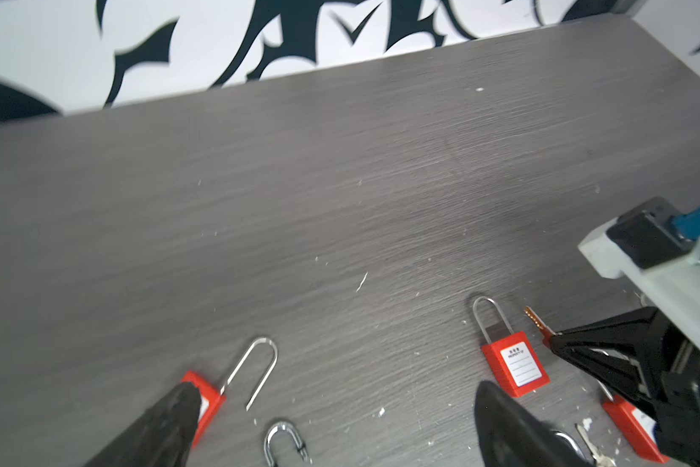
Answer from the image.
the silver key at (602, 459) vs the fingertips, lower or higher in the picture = Lower.
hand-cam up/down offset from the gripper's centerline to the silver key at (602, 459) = 19.3 cm down.
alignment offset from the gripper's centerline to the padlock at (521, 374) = 17.6 cm to the right, then 13.6 cm down.
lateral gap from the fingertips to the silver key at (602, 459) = 24.3 cm to the right.
